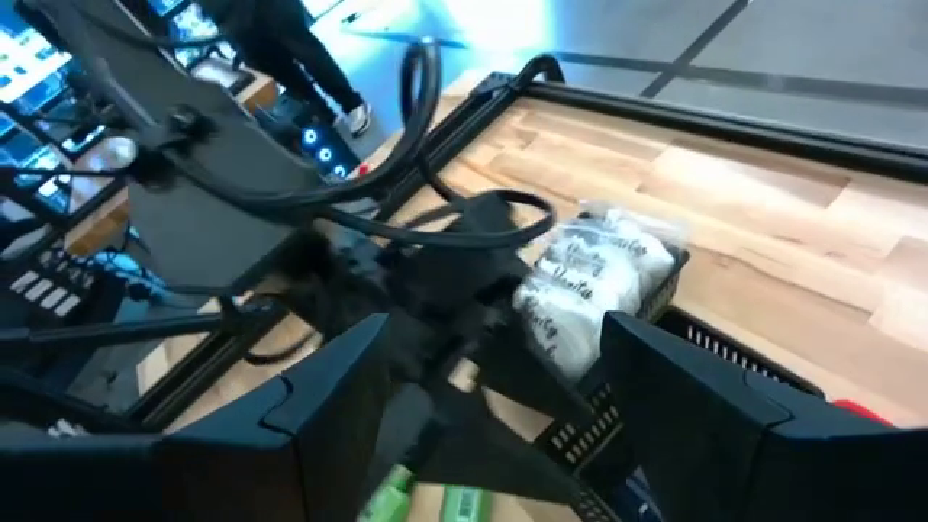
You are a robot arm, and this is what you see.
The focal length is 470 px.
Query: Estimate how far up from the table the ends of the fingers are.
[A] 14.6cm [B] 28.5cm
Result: B
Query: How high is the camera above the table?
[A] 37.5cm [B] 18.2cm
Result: A
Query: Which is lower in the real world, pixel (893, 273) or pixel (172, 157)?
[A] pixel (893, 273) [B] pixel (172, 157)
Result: A
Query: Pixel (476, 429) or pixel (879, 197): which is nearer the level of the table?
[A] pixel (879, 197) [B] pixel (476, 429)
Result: A
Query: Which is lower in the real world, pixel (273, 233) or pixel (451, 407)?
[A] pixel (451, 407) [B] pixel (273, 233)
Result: A
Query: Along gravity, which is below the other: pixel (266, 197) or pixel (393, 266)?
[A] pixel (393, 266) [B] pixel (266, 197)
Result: A
